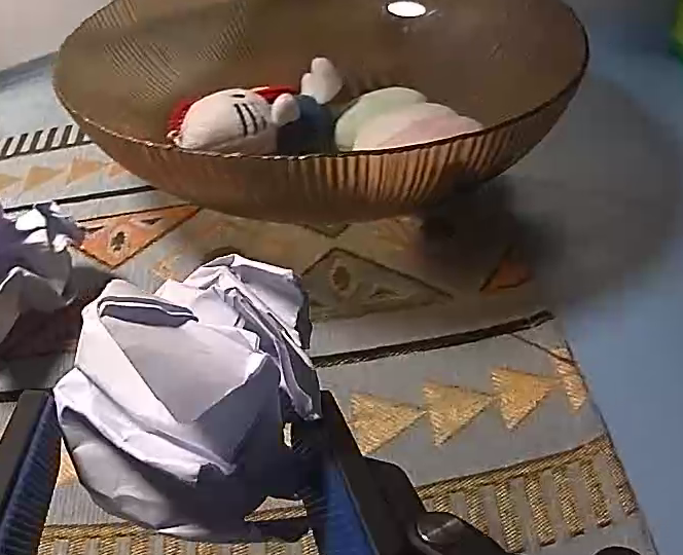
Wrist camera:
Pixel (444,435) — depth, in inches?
It's 8 inches away.

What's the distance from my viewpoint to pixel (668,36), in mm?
Roughly 463 millimetres.

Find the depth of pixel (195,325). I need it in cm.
Approximately 12 centimetres.

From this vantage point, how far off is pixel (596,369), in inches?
Maybe 9 inches.

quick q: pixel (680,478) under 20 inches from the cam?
Yes

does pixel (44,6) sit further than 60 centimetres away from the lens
No

